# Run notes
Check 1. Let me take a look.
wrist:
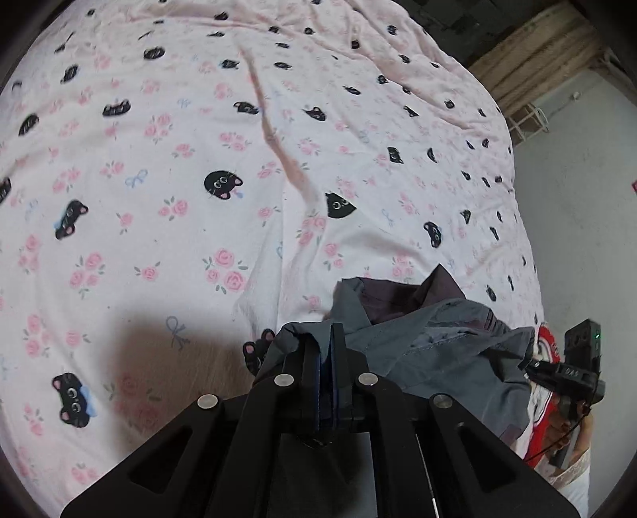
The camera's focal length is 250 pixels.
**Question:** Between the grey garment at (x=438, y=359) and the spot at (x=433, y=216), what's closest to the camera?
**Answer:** The grey garment at (x=438, y=359).

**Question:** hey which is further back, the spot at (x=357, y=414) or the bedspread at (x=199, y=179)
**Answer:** The bedspread at (x=199, y=179).

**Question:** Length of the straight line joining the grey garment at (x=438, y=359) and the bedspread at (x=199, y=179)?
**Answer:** About 0.216 m.

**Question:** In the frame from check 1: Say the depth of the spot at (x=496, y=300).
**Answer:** About 0.313 m.

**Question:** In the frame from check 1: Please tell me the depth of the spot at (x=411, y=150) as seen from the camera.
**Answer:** About 0.321 m.

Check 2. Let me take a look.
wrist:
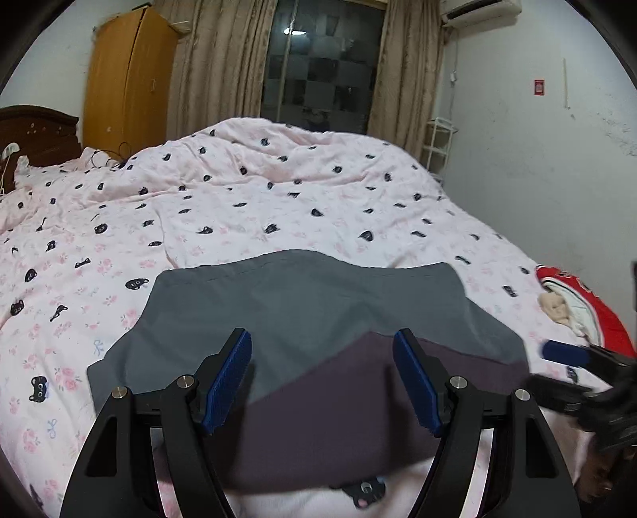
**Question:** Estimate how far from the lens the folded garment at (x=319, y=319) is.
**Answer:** About 0.168 m.

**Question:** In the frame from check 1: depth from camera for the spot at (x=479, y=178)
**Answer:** About 0.464 m.

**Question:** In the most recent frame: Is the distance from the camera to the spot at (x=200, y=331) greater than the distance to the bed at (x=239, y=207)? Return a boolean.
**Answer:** False

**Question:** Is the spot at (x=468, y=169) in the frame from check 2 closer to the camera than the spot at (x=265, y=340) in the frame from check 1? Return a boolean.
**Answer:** False

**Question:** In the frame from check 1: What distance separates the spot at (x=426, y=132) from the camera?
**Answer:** About 0.381 m.

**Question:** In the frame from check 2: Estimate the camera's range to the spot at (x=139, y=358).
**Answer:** About 0.122 m.

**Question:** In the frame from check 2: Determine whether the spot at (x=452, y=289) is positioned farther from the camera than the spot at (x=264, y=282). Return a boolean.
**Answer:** True

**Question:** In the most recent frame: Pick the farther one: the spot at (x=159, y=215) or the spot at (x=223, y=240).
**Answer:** The spot at (x=159, y=215).

